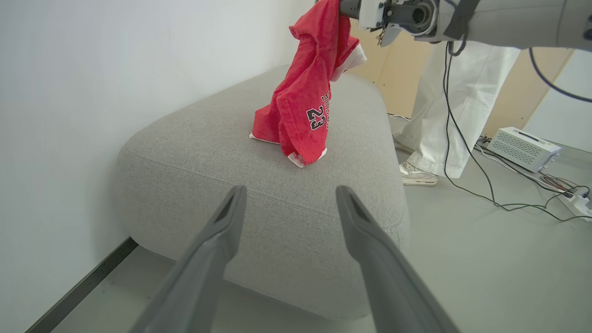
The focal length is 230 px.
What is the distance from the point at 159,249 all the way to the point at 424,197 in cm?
101.7

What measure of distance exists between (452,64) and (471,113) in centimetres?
19.4

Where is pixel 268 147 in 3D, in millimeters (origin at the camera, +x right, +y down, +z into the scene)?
(-48, -21, 417)

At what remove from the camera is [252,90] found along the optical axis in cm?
66.4

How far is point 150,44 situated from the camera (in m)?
0.459

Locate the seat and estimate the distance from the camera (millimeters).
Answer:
[208, 153], 390 millimeters

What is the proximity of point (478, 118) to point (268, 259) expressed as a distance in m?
0.913

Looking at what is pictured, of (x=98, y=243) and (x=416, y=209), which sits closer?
(x=98, y=243)

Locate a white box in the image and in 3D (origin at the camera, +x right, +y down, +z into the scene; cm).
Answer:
[523, 148], at (147.7, -6.9, 141.6)

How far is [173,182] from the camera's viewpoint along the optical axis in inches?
14.75

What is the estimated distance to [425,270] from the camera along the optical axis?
2.245 ft

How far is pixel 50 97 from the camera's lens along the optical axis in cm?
32.5

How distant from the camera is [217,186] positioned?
36.3 centimetres

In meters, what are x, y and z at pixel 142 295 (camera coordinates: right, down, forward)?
(-0.346, 0.311, 0.504)

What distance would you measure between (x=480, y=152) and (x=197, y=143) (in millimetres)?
1826

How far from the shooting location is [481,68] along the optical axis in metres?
0.761

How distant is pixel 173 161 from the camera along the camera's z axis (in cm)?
38.1

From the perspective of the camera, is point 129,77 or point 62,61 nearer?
point 62,61

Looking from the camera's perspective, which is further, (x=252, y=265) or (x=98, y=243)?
(x=98, y=243)
